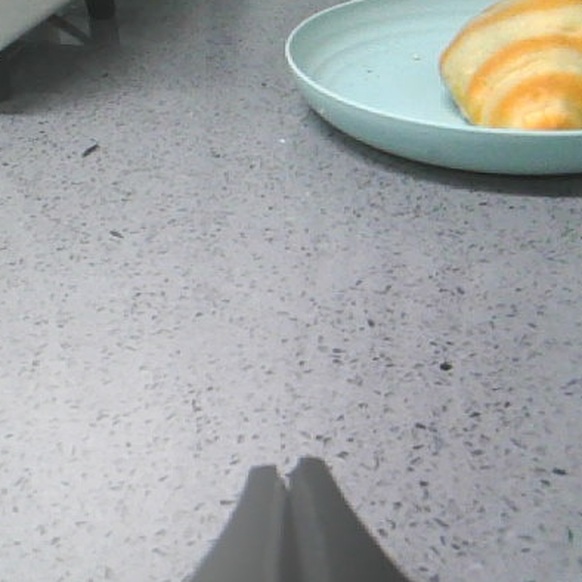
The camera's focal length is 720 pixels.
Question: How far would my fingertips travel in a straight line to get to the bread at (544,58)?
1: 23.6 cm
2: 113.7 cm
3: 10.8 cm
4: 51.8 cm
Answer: 1

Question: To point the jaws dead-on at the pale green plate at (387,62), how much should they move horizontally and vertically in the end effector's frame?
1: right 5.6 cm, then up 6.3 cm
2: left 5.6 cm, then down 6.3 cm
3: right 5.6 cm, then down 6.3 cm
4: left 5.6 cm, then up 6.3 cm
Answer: 1

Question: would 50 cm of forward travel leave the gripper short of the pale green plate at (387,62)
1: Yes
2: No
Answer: 2

